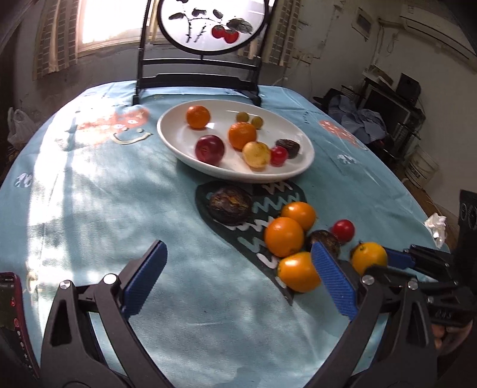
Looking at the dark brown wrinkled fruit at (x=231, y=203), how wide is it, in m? 0.043 m.
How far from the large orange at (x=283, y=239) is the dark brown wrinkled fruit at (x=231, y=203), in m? 0.063 m.
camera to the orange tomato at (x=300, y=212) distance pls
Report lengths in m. 0.186 m.
